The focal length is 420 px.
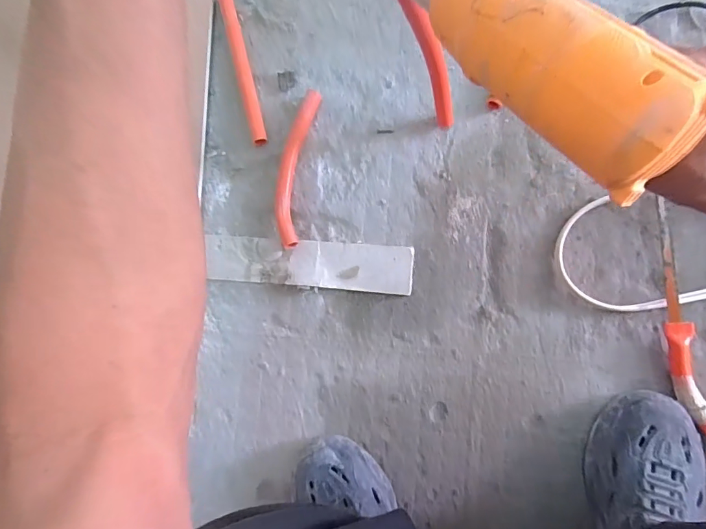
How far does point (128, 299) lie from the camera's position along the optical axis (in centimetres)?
17.0

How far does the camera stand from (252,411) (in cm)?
58.1

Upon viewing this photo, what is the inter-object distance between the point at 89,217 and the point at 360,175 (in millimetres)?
447

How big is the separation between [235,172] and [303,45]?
203mm

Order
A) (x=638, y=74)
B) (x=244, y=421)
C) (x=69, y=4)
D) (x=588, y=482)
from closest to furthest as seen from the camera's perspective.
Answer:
(x=69, y=4) → (x=638, y=74) → (x=588, y=482) → (x=244, y=421)

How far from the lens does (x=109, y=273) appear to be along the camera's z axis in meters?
0.17

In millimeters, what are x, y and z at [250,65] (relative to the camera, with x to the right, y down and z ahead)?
(-144, -282, 616)

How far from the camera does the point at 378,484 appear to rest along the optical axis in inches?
20.56

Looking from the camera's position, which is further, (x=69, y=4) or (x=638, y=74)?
(x=638, y=74)

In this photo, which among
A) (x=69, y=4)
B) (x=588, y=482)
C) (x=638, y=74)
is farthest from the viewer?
(x=588, y=482)

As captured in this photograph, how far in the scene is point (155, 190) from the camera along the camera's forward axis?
180 mm

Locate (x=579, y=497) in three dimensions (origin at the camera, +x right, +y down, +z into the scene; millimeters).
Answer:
(276, 284, 501)

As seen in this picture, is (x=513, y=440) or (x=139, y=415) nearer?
(x=139, y=415)

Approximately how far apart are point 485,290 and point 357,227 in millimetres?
186

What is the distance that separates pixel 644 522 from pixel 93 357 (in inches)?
21.07

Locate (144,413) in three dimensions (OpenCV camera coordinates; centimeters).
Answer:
(-8.4, 6.0, 17.0)

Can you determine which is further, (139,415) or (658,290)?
(658,290)

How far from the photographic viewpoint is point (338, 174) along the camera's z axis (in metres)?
0.59

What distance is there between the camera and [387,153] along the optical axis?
57.6cm

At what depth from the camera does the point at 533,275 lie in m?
0.53

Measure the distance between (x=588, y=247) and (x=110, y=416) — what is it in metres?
0.54

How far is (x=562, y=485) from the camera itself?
0.51 meters

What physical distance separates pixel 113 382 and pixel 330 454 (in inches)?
15.89
